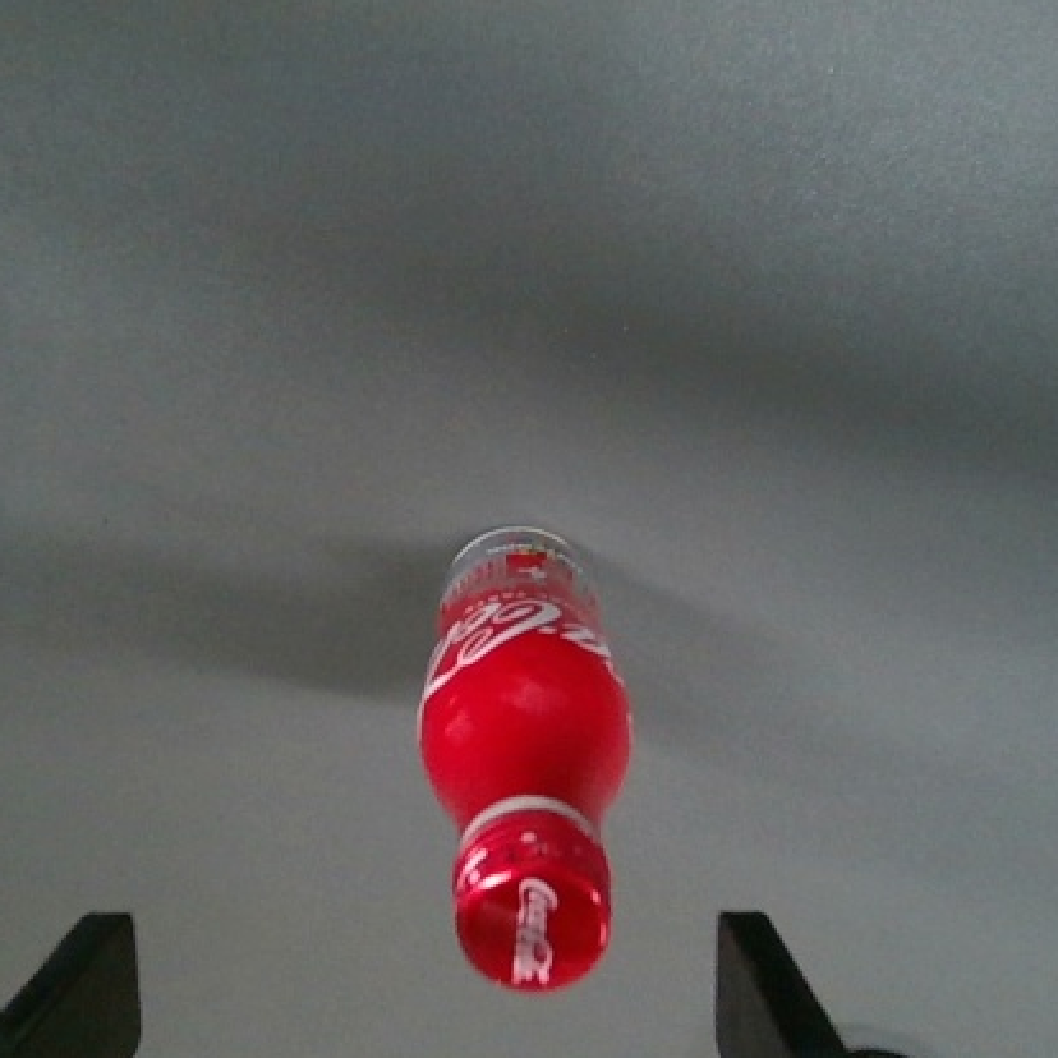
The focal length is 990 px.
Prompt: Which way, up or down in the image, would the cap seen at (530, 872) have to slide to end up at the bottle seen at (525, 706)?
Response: up

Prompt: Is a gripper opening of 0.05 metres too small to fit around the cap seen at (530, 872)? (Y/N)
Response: N

